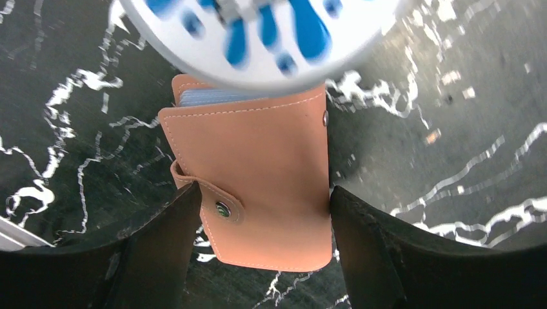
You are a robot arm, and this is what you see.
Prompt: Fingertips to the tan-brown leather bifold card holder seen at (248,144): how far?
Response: approx. 1.4 inches

